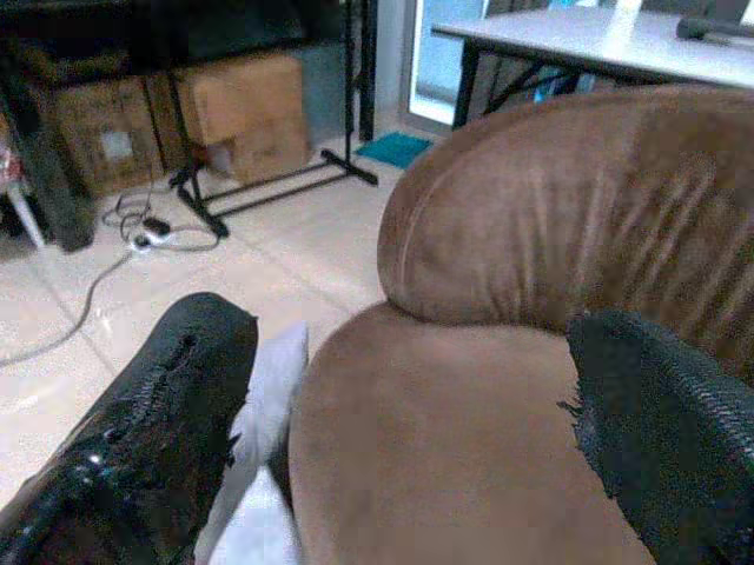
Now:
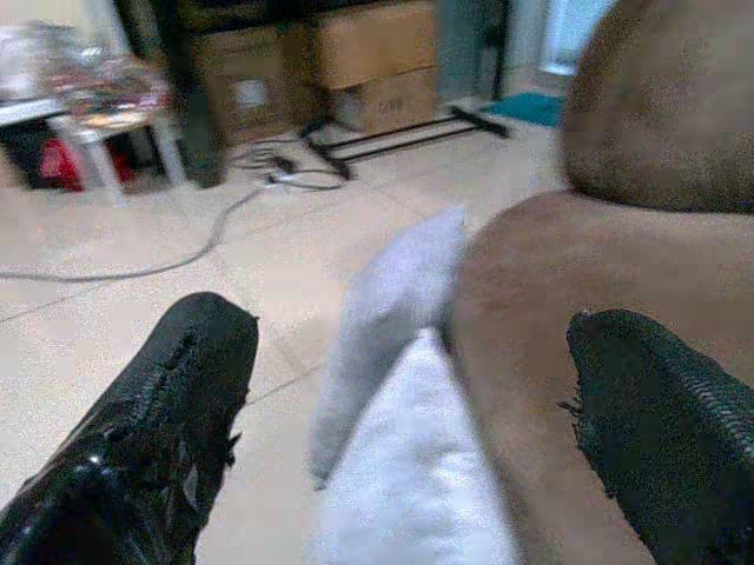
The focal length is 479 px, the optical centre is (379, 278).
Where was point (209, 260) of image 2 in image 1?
[78, 341]
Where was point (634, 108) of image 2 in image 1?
[427, 256]
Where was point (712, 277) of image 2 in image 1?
[472, 410]
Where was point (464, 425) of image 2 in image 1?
out of view
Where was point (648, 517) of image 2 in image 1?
on the gripper
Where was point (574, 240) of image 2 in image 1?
[382, 374]
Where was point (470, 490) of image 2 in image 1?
out of view
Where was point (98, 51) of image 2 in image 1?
out of view
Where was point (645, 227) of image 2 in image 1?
[437, 355]
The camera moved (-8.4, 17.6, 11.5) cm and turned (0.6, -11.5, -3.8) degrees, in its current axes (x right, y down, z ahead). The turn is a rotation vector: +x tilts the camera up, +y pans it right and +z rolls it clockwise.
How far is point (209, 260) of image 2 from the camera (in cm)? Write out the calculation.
Match in image 1: (78, 341)
Lens distortion: small
Without the rotation = (78, 341) rotated by (-0.6, 11.5, 3.8) degrees = (195, 325)
Parallax in y = 325 - 260 = 65 px
Pixels from centre = 325 - 278 = 47 px
Depth = (focal length * move down - pixels from centre * move ahead) / parallax = (479 * 17.6 - 47 * 11.5) / 65 = (8430.4 - 540.5) / 65 = 7889.9 / 65 = 121.4 cm
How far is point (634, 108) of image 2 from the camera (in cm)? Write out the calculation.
Match in image 1: (427, 256)
Lens distortion: small
Without the rotation = (427, 256) rotated by (-0.6, 11.5, 3.8) degrees = (529, 267)
Parallax in y = 267 - 108 = 159 px
Pixels from centre = 267 - 278 = -11 px
Depth = (focal length * move down - pixels from centre * move ahead) / parallax = (479 * 17.6 - (-11) * 11.5) / 159 = (8430.4 - (-126.5)) / 159 = 8556.9 / 159 = 53.8 cm
